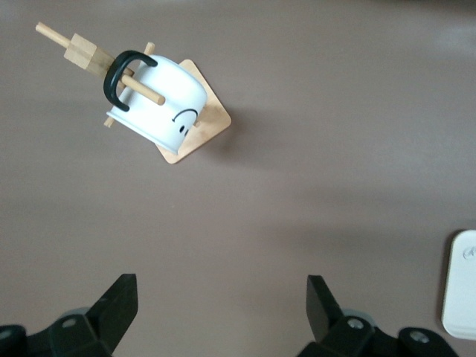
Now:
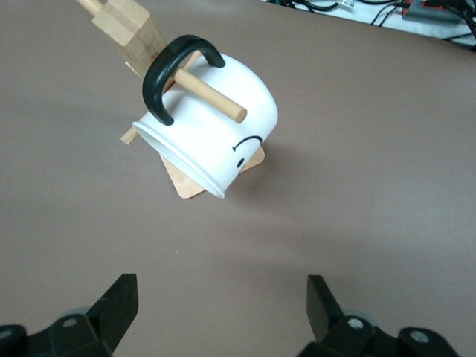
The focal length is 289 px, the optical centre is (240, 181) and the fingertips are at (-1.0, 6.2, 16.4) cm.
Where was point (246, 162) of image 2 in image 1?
[188, 128]
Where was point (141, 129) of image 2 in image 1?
[111, 116]
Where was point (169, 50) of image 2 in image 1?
[116, 62]
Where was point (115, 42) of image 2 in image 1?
[80, 67]
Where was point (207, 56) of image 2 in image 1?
[144, 61]
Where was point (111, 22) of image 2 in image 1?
[75, 55]
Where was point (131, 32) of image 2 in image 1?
[87, 59]
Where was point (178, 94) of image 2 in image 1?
[130, 90]
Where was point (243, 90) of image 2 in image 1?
[170, 79]
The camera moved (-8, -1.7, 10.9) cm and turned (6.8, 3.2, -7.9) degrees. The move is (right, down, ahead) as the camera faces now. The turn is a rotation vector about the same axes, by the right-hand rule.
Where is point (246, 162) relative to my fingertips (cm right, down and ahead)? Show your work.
Same point in image 1: (188, 128)
Lens distortion: small
Without the rotation = (188, 128) rotated by (-6.8, -3.2, 7.9) degrees = (178, 155)
Parallax in x = 178 - 246 = -68 px
Pixels from centre = 178 - 240 = -62 px
Depth = (focal length · move right - pixels from centre · move ahead) / parallax = (289 · (-8) - (-62) · 10.9) / (-68) = (-2312 - (-675.8)) / (-68) = -1636.2 / (-68) = 24.1 cm
Right of the camera = (x - centre x) · depth / focal length = (246 - 240) · 24.1 / 289 = 0.5 cm
Down from the camera = (y - centre y) · depth / focal length = (162 - 181) · 24.1 / 289 = -1.6 cm
Offset = (right, down, depth) - fingertips = (0.5, -1.6, 24.1) - (-1.0, 6.2, 16.4) = (1.5, -7.8, 7.7) cm
If I closed now, would that point be between the fingertips? no
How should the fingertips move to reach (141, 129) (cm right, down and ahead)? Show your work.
Same point in image 1: (111, 116)
Lens distortion: small
Without the rotation = (111, 116) rotated by (-6.8, -3.2, 7.9) degrees = (102, 132)
Parallax in x = 102 - 141 = -39 px
Pixels from centre = 102 - 240 = -138 px
Depth = (focal length · move right - pixels from centre · move ahead) / parallax = (289 · (-8) - (-138) · 10.9) / (-39) = (-2312 - (-1504.2)) / (-39) = -807.8 / (-39) = 20.7 cm
Right of the camera = (x - centre x) · depth / focal length = (141 - 240) · 20.7 / 289 = -7.1 cm
Down from the camera = (y - centre y) · depth / focal length = (129 - 181) · 20.7 / 289 = -3.7 cm
Offset = (right, down, depth) - fingertips = (-7.1, -3.7, 20.7) - (-1.0, 6.2, 16.4) = (-6.1, -9.9, 4.3) cm
If I closed now, would that point be between the fingertips? no
